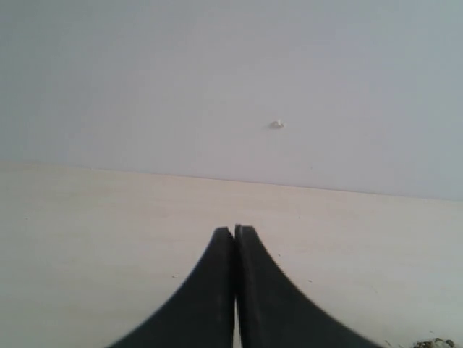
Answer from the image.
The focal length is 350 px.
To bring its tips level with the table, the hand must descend 9.1 inches.
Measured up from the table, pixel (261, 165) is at 1.5 inches.
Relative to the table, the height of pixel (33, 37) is 8.9 inches.
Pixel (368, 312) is 0.0 inches above the table.
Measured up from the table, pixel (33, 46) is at 8.4 inches.
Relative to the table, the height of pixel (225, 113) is 5.4 inches.
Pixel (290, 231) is 0.0 inches above the table.
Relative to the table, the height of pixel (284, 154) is 2.6 inches.
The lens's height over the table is 12.1 inches.
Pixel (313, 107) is 6.5 inches above the table.
